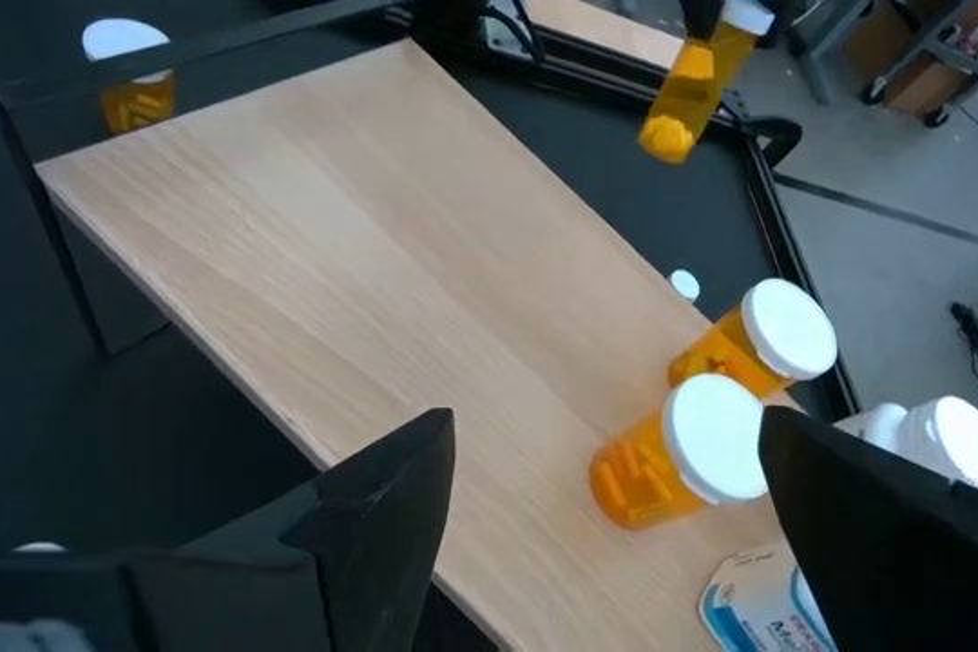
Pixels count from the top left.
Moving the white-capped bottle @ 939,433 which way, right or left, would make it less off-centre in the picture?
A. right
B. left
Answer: B. left
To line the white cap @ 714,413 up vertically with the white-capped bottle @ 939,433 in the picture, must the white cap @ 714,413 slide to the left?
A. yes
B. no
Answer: B. no
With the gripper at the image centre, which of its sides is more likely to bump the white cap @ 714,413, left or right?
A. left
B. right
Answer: B. right
